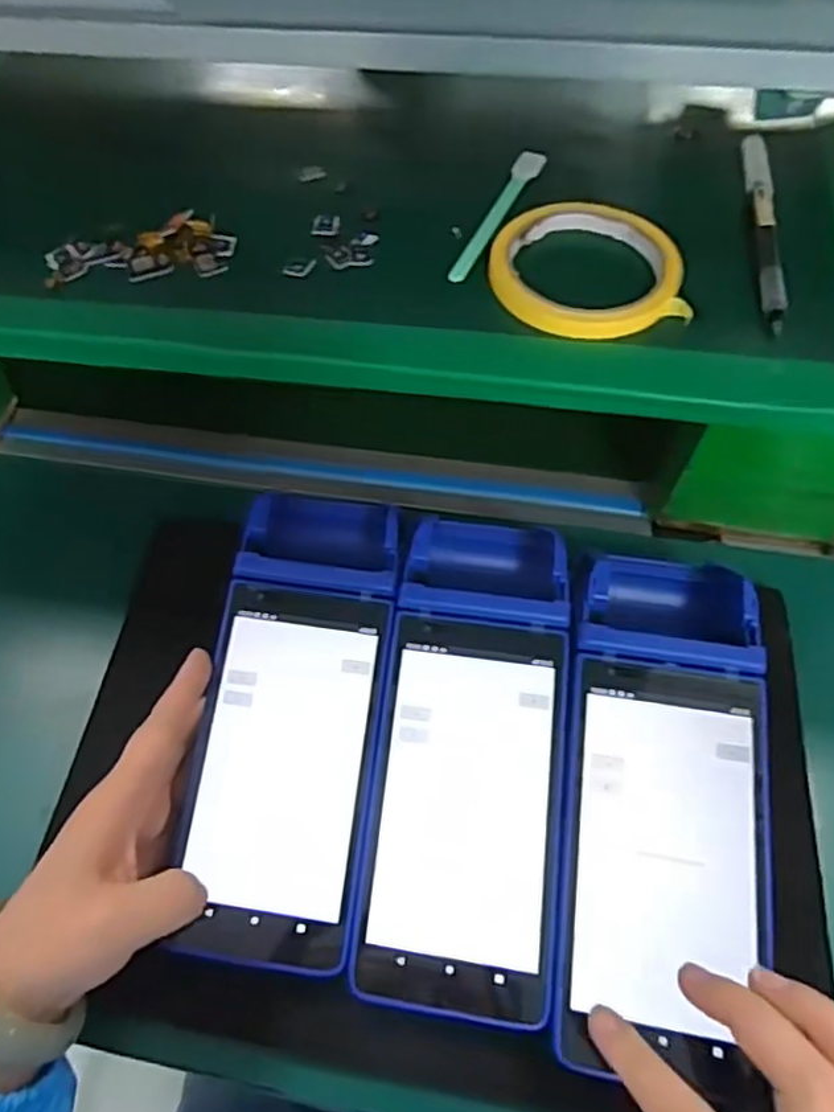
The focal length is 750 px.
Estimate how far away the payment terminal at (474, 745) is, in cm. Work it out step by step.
Endpoints: (500, 526), (445, 1015)
Real span ≈ 21.7 cm
Span in pixels = sqrt((500 - 445)^2 + (1015 - 526)^2) = 492 px
Distance from the camera = focal length * real span / span in pixels = 750 * 21.7 / 492 = 33.1 cm
